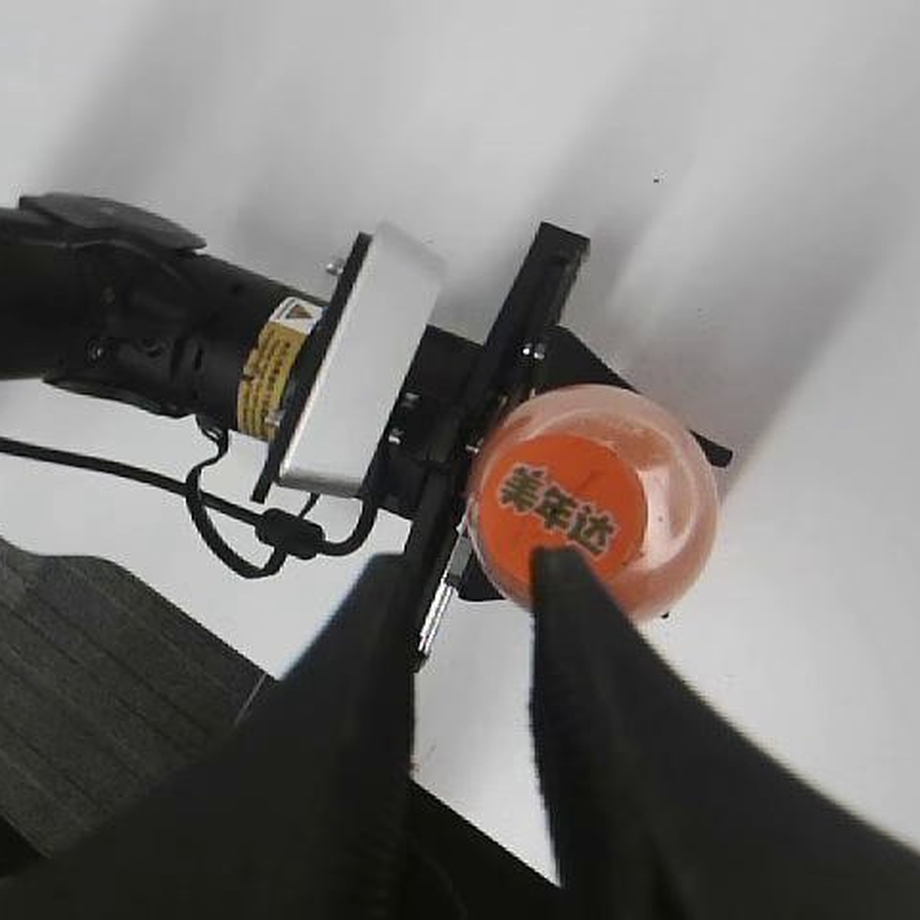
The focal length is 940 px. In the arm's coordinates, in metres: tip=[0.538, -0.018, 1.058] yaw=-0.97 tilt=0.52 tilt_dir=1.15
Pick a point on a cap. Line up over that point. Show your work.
Cap: pixel (568, 505)
Spot straight below the gripper: (550, 568)
Gap right in the image ~ 0.003 m
Gap up in the image ~ 0.011 m
Image right, in the arm's axes = (cos(yaw), sin(yaw)) = (cos(-0.97), sin(-0.97)) = (0.565, -0.825)
Image up, in the arm's axes = (-sin(yaw), cos(yaw)) = (0.825, 0.565)
Move = gap right * image right + gap up * image up = 0.003 * (0.565, -0.825) + 0.011 * (0.825, 0.565) = (0.011, 0.004) m
Target = tip + move = (0.538, -0.018) + (0.011, 0.004) = (0.549, -0.014) m
Distance to move = sqrt(0.011**2 + 0.004**2) = 0.012 m
Lined up already (within 0.02 m)? 0.012 < 0.02, so yes
